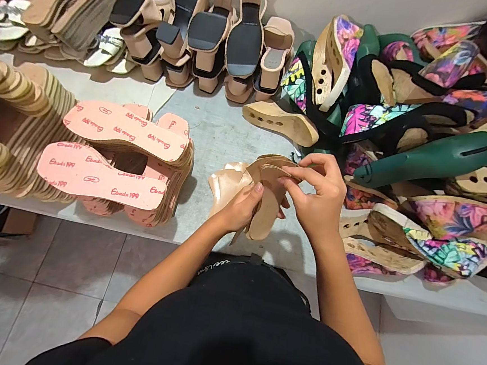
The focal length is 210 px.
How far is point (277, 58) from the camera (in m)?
0.54
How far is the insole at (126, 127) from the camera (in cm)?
41.0
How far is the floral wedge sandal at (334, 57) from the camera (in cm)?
54.7
